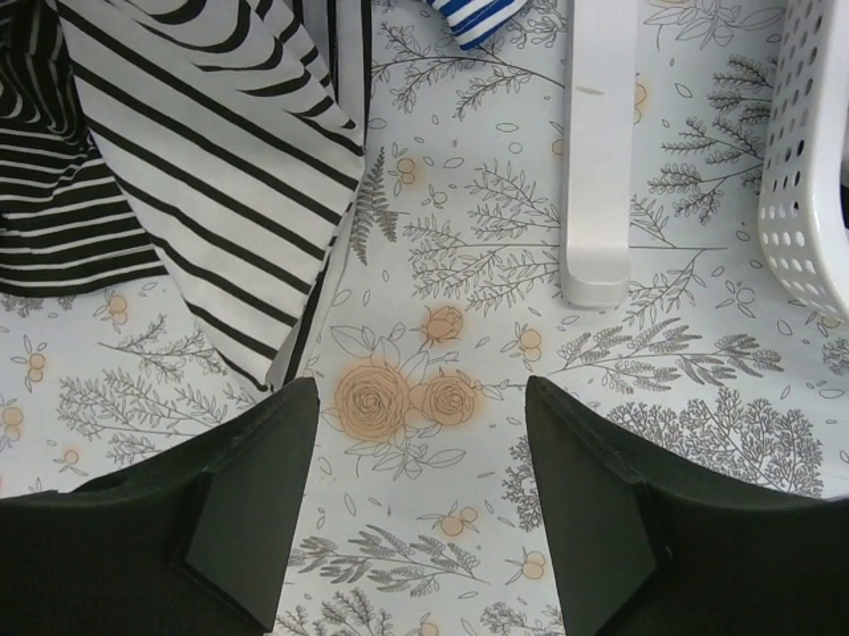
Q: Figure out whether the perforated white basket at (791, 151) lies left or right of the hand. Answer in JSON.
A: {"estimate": "right"}
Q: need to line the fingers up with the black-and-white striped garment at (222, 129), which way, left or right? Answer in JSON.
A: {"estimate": "left"}
